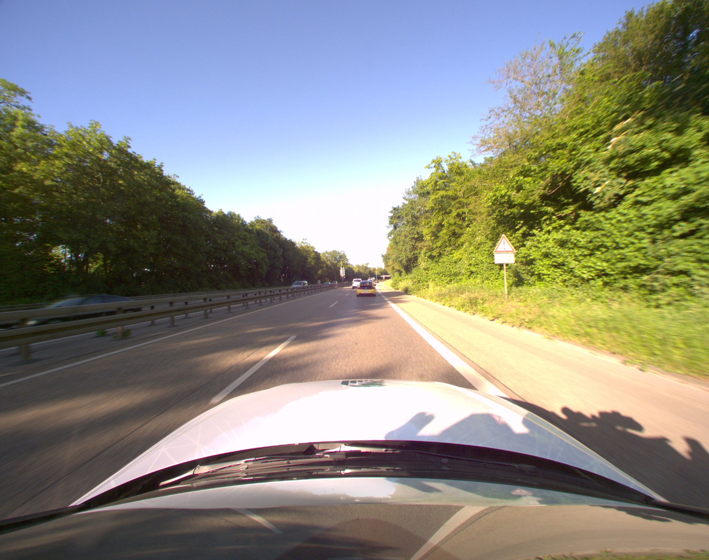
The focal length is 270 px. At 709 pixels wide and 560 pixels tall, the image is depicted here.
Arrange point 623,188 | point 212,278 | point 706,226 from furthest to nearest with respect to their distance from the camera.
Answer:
1. point 212,278
2. point 623,188
3. point 706,226

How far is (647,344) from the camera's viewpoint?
4587 millimetres

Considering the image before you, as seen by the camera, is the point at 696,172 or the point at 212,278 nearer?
the point at 696,172

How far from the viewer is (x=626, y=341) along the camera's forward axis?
5.01 m

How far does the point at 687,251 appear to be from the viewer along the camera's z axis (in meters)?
6.51

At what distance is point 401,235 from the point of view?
144 ft

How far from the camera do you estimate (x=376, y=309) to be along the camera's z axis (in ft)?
44.1

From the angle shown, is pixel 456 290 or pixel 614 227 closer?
pixel 614 227

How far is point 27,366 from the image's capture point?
496cm

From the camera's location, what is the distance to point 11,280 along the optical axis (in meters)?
17.0

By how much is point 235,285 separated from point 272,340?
42.7m

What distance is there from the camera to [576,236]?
31.8 feet

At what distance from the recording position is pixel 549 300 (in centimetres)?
900

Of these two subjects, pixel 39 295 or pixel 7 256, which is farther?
pixel 39 295

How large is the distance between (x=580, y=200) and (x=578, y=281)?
3.63 m

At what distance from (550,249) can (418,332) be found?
753 centimetres

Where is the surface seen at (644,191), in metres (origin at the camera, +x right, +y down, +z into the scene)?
(8.39, -2.53, 7.81)

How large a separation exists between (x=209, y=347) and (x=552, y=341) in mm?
8011

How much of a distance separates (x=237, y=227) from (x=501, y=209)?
4599 centimetres

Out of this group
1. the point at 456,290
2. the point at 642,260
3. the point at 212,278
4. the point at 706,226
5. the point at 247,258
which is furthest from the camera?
the point at 247,258

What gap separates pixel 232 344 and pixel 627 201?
12343 mm

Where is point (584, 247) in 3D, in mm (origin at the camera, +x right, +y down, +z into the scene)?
(8252, -1107, 9705)

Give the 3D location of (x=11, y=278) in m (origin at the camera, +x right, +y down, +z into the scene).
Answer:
(-22.38, 0.03, 17.06)
